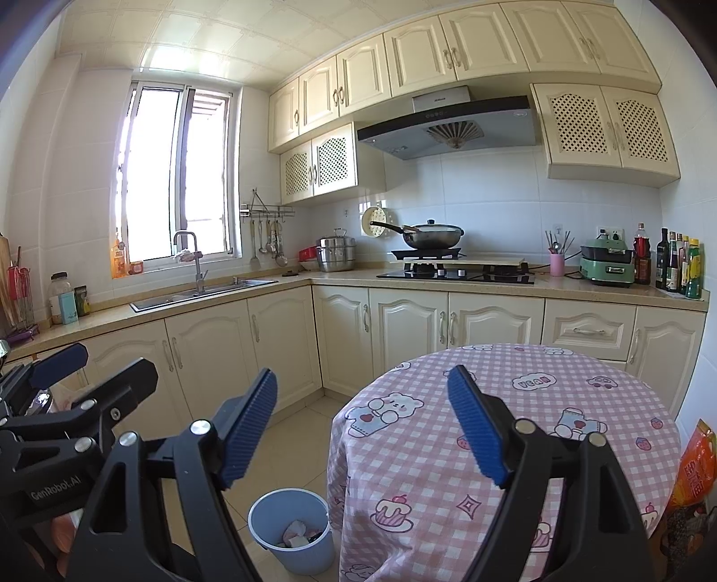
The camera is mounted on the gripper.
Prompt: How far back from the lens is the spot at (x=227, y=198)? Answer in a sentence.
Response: The spot at (x=227, y=198) sits about 1.77 m away.

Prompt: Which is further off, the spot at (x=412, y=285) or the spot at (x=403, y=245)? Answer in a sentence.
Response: The spot at (x=403, y=245) is the farther one.

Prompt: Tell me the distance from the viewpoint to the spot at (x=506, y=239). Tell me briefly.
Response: About 1.40 m from the camera.

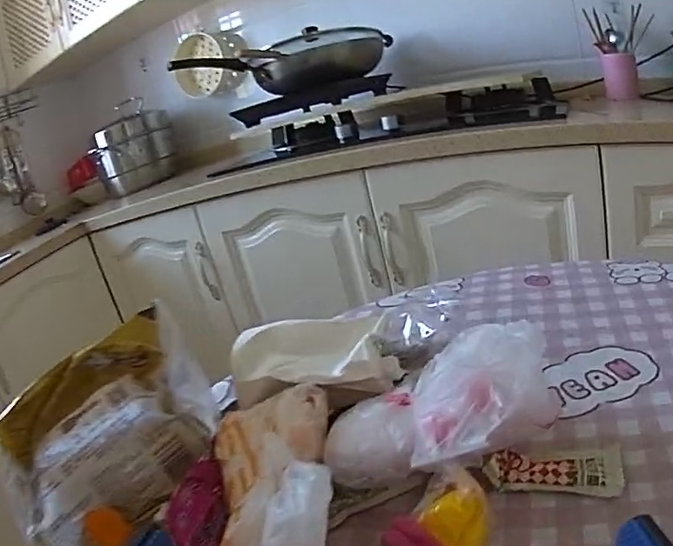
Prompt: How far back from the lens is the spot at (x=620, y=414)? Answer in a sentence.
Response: The spot at (x=620, y=414) sits about 0.26 m away.

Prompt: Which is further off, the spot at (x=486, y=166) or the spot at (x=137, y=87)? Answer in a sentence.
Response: The spot at (x=137, y=87) is the farther one.

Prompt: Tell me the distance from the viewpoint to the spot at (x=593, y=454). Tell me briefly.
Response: About 0.23 m from the camera.

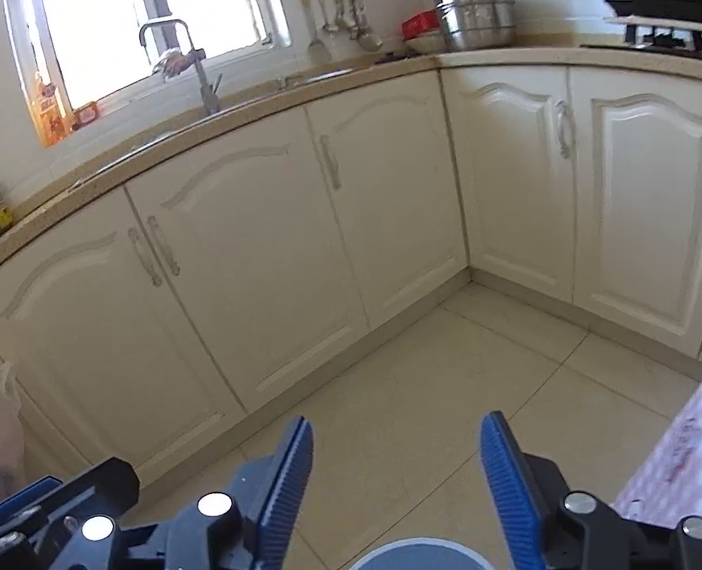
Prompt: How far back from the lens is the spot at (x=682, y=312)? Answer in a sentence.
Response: The spot at (x=682, y=312) sits about 0.75 m away.

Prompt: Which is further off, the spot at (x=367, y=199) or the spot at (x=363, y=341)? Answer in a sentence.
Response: The spot at (x=363, y=341) is the farther one.

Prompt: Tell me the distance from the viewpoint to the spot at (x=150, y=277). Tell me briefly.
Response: About 0.80 m from the camera.

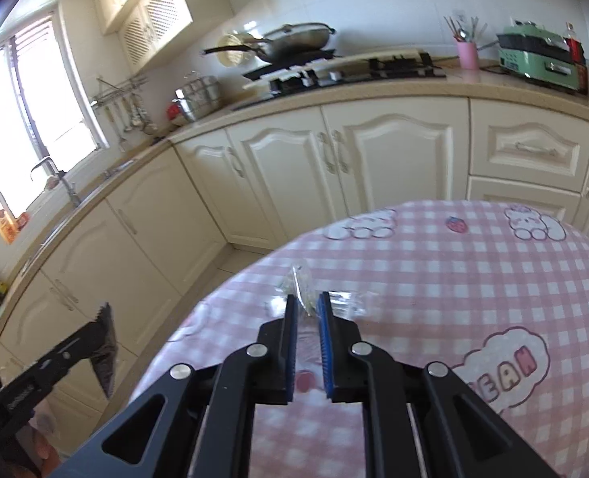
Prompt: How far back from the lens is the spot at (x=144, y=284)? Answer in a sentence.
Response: The spot at (x=144, y=284) sits about 1.02 m away.

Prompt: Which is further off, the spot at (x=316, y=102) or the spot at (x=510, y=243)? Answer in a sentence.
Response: The spot at (x=316, y=102) is the farther one.

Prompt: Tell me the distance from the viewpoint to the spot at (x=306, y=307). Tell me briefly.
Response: About 0.17 m from the camera.

